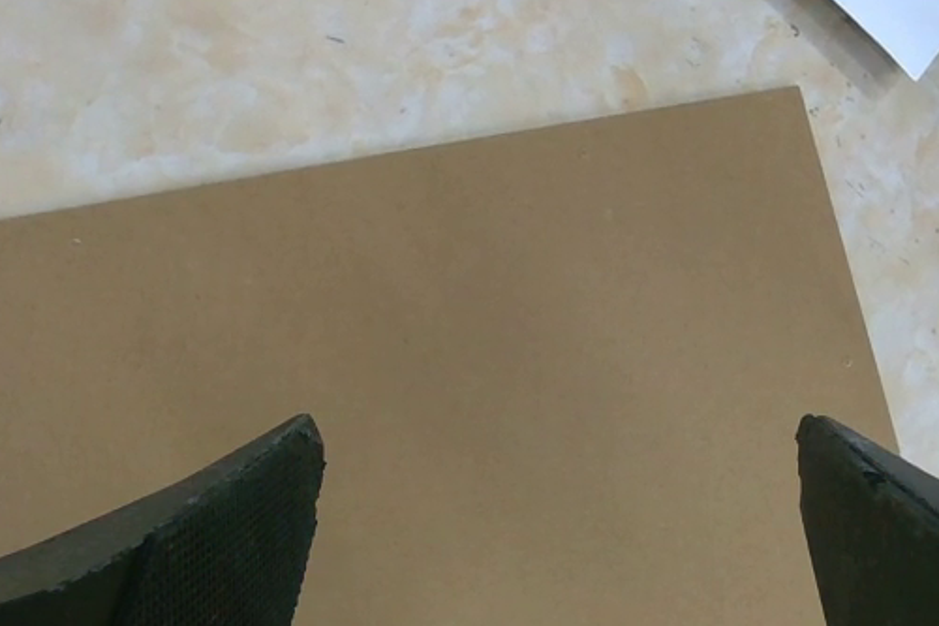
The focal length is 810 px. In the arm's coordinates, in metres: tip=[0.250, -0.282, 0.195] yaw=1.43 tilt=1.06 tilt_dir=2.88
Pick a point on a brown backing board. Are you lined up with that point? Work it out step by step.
Brown backing board: pixel (549, 313)
Going straight down, the gripper lands at: (468, 460)
Gap right in the picture ≈ 0.032 m
Gap up in the picture ≈ 0.059 m
Picture right, in the arm's axes = (cos(yaw), sin(yaw)) = (cos(1.43), sin(1.43)) = (0.140, 0.990)
Picture up, in the arm's axes = (-sin(yaw), cos(yaw)) = (-0.990, 0.140)
Move = gap right × picture right + gap up × picture up = 0.032 × (0.140, 0.990) + 0.059 × (-0.990, 0.140) = (-0.054, 0.040) m
Goal = tip + move = (0.250, -0.282) + (-0.054, 0.040) = (0.196, -0.242) m
Distance to move = √((-0.054)² + 0.040²) = 0.067 m
Lined up (within 0.02 m)? 0.067 ≥ 0.02, so no
